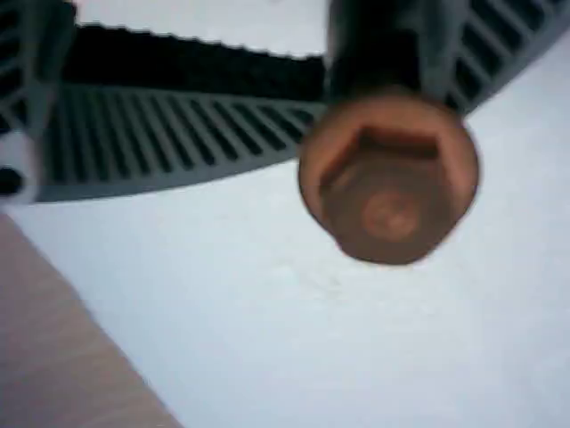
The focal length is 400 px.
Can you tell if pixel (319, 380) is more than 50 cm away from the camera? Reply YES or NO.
NO
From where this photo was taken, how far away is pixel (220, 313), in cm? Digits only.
24
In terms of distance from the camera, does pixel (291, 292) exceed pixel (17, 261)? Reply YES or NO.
YES
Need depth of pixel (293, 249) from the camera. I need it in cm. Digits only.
28
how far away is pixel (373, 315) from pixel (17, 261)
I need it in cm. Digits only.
22
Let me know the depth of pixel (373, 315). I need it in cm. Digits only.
28
